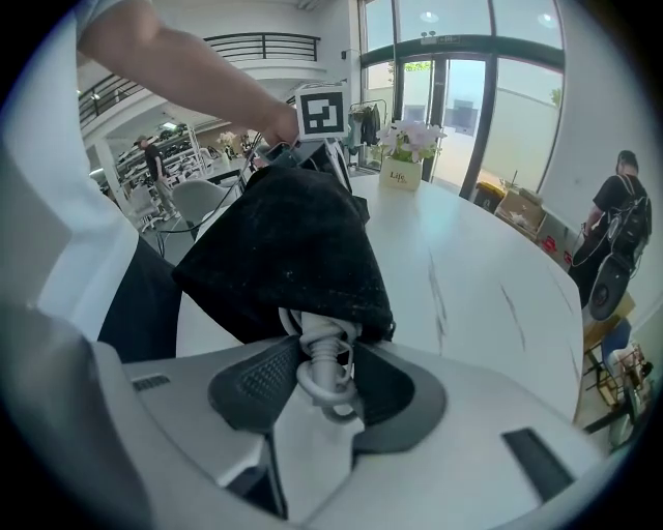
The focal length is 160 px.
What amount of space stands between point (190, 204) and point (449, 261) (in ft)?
3.96

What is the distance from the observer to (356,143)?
8.873 feet

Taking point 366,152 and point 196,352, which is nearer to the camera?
point 196,352

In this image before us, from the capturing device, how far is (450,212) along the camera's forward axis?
30.7 centimetres

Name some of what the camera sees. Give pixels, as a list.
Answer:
- black bag (290,243)
- white hair dryer cord (325,385)

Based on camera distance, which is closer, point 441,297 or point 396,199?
point 441,297

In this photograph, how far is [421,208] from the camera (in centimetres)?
31.7

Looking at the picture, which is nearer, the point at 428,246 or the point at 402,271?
the point at 402,271

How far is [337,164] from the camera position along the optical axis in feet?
0.74

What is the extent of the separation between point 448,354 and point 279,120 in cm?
34.9

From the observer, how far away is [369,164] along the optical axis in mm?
3303

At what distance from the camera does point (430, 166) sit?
2.15 metres

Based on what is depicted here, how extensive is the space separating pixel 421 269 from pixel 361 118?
3469 millimetres

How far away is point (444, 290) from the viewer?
0.528 feet

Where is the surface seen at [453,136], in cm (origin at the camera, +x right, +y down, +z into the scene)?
(187.7, -187.3, 160.8)

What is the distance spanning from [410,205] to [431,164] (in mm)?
2788

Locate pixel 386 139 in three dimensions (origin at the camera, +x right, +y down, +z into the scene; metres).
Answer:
(0.145, -0.303, 0.322)

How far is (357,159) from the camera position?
11.003ft
